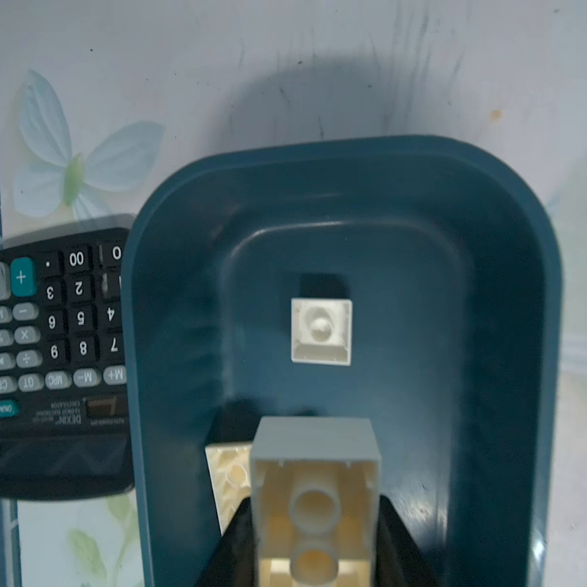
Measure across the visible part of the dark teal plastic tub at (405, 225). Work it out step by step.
Actual size ≈ 16.5 cm
Edges: (127, 361), (556, 361)
Size in pixels = 556 - 127 = 429 px
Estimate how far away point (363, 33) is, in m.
0.170
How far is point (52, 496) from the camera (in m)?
0.188
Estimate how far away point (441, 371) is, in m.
0.178
